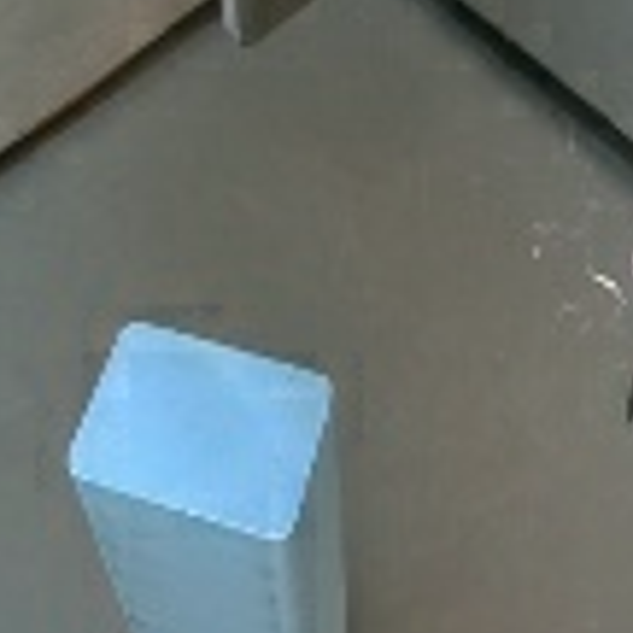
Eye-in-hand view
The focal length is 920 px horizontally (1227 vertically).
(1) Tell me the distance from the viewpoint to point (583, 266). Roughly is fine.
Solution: 30 cm
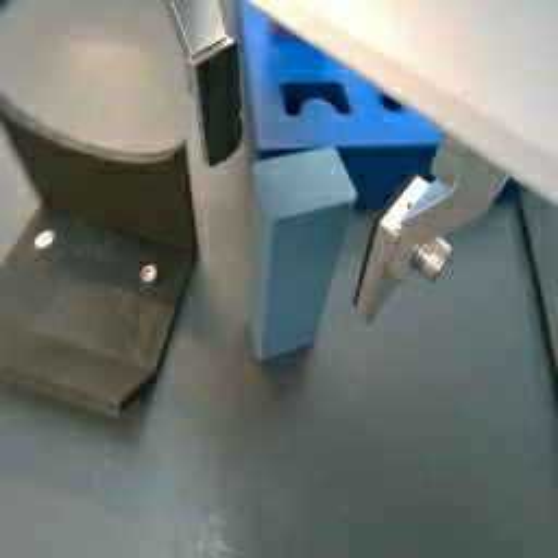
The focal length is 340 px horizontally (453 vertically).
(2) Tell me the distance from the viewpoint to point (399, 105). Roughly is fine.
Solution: 27 cm
